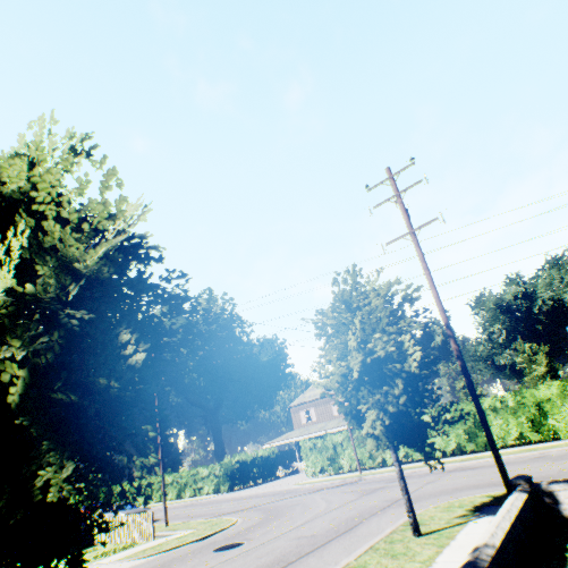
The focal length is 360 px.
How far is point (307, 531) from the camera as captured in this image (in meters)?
11.8

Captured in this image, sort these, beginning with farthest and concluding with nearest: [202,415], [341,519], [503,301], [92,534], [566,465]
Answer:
[202,415] → [503,301] → [566,465] → [341,519] → [92,534]

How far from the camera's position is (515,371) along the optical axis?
6347 centimetres

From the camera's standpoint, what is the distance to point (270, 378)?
66.1 m

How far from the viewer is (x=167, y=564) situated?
1147 centimetres

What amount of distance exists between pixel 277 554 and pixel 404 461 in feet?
69.6

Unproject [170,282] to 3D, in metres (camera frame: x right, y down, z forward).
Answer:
(-1.47, 0.01, 4.73)

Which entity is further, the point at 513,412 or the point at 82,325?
the point at 513,412

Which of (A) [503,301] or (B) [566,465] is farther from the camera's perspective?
(A) [503,301]

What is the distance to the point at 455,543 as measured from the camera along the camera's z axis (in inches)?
292

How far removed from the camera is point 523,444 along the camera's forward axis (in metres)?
22.1

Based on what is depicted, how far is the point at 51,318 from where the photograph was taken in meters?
3.46

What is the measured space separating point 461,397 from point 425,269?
54.9 metres

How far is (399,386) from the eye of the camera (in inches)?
328

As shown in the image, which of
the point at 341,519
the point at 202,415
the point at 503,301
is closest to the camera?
the point at 341,519

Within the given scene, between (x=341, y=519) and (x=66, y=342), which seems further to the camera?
(x=341, y=519)

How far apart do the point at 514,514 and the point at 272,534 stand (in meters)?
9.13

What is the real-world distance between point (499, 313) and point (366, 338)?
63.7 meters

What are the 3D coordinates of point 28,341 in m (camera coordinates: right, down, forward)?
(-2.21, 0.51, 3.14)

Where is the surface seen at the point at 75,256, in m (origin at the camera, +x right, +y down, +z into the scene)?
(-1.95, -0.24, 3.45)

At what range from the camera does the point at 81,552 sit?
3835mm

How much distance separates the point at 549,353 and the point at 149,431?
7109 cm

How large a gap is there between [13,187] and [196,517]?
2432 cm
